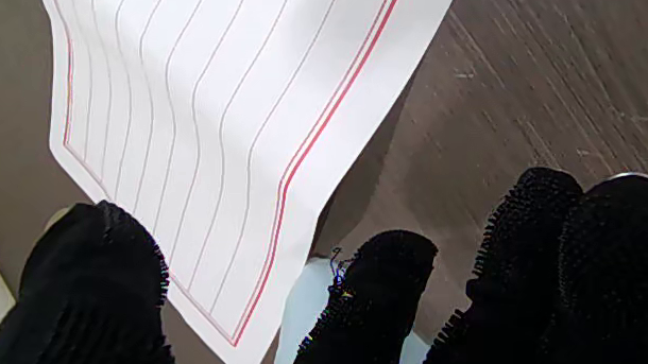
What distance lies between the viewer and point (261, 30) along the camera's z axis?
0.633ft

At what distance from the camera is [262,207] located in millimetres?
223

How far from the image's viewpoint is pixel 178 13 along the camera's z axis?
0.703 ft

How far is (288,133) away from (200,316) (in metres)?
0.121

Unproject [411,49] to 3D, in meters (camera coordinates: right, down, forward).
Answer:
(0.024, -0.036, 0.158)

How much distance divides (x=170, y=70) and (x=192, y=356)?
0.148m

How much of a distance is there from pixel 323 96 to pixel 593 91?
0.276ft

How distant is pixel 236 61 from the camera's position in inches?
8.07

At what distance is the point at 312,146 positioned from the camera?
195mm

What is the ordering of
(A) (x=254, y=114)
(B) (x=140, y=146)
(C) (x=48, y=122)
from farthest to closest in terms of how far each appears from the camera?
(C) (x=48, y=122) → (B) (x=140, y=146) → (A) (x=254, y=114)

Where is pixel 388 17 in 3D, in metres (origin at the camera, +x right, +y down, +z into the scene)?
(0.018, -0.045, 0.159)

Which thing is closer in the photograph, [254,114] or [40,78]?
[254,114]

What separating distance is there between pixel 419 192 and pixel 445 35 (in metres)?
0.048

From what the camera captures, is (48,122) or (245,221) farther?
(48,122)

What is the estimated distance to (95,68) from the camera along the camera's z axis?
0.271 metres

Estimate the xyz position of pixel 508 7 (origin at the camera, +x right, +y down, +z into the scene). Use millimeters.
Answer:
(45, -42, 136)

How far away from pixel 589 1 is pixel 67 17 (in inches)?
8.69

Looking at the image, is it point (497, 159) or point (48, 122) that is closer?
point (497, 159)

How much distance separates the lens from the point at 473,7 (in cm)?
14.2

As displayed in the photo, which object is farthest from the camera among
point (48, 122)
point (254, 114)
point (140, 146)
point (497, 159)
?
point (48, 122)

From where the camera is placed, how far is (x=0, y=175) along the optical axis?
0.400m

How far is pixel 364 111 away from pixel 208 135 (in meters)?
0.077

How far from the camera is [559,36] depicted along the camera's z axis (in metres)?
0.130
